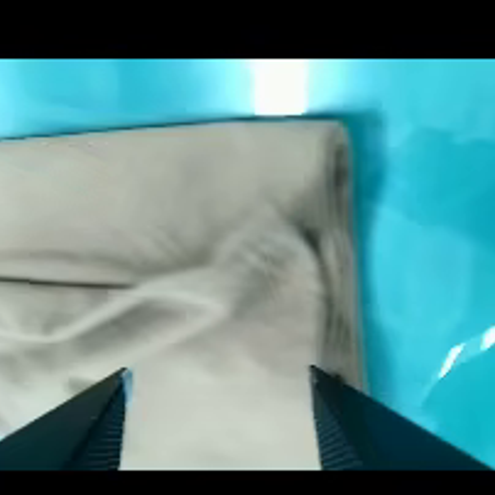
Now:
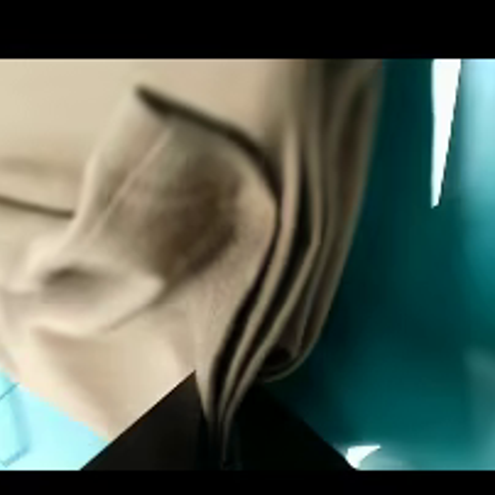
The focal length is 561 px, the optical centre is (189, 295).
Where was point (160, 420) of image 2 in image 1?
on the gripper
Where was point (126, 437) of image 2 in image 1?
on the gripper
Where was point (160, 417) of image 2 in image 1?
on the gripper
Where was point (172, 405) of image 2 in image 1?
on the gripper
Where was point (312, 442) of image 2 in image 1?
on the gripper
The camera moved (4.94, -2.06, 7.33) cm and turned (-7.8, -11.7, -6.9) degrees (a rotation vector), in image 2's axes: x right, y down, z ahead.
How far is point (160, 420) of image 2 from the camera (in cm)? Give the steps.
Match in image 1: it moves with the camera, so can't triangulate
Depth ≈ 12.7 cm
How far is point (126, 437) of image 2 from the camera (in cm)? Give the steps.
Match in image 1: it moves with the camera, so can't triangulate
Depth ≈ 11.9 cm
